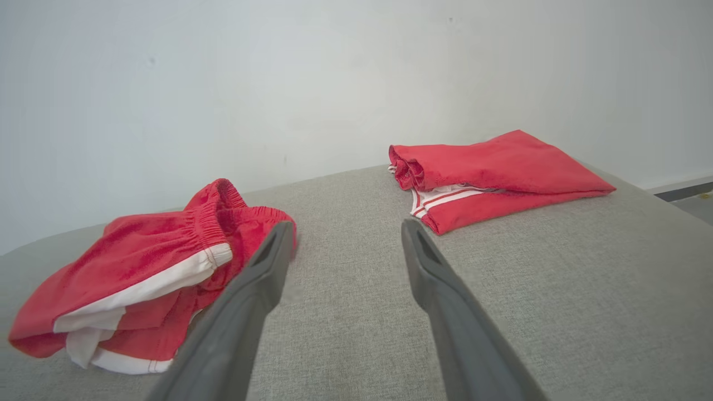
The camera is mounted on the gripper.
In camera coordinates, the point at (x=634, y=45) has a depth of 52.4cm.
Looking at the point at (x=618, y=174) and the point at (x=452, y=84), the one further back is the point at (x=618, y=174).
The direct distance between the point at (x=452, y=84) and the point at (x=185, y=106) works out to 54.4cm.
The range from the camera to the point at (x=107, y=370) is 19.5cm.
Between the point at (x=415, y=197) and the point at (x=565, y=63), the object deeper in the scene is the point at (x=565, y=63).
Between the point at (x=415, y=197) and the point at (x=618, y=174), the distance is 68.7cm.
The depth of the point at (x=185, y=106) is 54.5cm.
